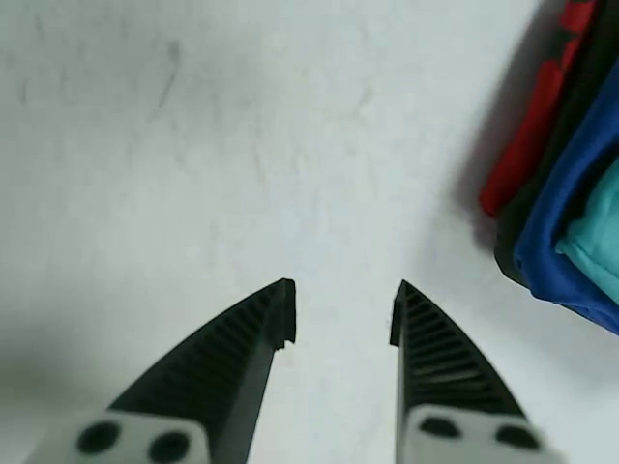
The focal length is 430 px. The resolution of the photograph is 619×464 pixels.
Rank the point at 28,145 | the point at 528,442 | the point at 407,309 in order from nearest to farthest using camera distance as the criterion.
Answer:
the point at 528,442
the point at 407,309
the point at 28,145

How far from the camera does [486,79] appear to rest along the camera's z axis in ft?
0.77

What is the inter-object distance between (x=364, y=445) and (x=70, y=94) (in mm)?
241

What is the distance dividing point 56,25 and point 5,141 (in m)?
0.06

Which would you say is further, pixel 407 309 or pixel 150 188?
pixel 150 188

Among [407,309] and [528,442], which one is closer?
[528,442]

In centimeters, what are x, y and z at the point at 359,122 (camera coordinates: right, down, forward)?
(2.1, -5.8, 22.9)

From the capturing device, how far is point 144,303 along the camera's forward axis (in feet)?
0.74

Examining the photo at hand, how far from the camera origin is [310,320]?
238mm

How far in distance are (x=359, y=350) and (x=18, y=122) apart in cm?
20.8

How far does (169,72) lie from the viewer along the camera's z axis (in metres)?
0.22

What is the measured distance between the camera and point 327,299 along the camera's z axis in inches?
9.34

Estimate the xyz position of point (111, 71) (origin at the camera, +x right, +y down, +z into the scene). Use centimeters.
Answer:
(-10.1, -7.8, 21.3)

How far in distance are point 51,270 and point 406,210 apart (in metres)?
0.18

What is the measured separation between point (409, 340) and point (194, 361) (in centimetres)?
5.0

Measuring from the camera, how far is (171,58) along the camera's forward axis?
0.21 metres

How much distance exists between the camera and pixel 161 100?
0.22 m

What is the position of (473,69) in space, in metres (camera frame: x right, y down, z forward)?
(0.081, -0.087, 0.232)

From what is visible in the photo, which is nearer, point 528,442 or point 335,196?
point 528,442

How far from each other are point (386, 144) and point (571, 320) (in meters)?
0.15

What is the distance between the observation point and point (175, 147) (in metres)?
0.22

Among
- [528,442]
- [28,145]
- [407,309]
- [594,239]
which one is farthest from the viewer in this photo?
[28,145]

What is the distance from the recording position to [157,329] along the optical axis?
0.751 ft
